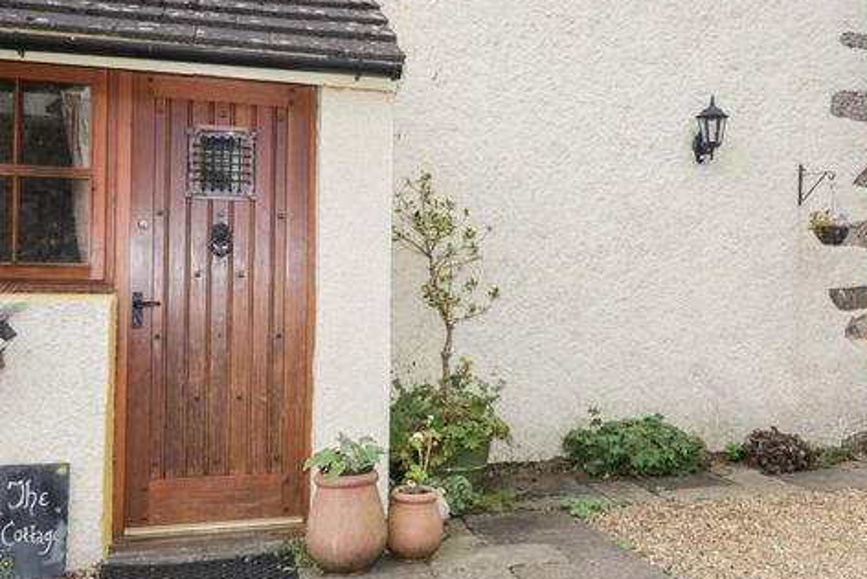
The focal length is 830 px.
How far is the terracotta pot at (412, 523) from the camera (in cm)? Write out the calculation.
Edge pixels: (416, 485), (416, 560)
Physical size: about 37.6 cm
Size in pixels = 560 - 485 = 75 px
Distance from the camera = focal length * physical size / size in pixels = 830 * 37.6 / 75 = 416.1 cm
